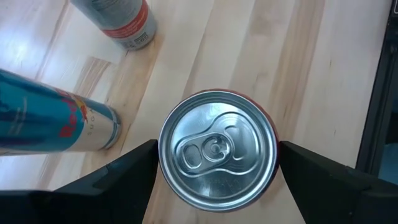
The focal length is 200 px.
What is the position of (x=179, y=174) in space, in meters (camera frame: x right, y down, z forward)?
(-0.011, 0.030, 0.099)

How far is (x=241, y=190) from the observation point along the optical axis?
0.306 feet

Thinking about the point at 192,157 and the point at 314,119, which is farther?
the point at 314,119

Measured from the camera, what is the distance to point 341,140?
0.20m

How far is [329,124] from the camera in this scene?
206mm

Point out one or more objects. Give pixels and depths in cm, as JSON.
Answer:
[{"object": "red can", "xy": [217, 148], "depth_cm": 9.8}]

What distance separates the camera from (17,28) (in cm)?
25.6

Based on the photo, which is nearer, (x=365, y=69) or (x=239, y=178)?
(x=239, y=178)

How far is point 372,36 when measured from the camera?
214 mm

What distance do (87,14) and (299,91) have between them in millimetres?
216

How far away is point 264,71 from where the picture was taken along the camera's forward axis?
0.22 metres

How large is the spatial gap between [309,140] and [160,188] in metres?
0.16

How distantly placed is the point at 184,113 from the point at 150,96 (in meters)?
0.14

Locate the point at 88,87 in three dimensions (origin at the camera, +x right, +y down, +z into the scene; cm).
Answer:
(-13.2, -3.0, 23.6)

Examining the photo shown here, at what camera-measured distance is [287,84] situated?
216 mm

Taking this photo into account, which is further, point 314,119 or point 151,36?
point 151,36

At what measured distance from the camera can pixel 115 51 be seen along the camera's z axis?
0.24m

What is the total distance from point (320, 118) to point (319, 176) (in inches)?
6.17
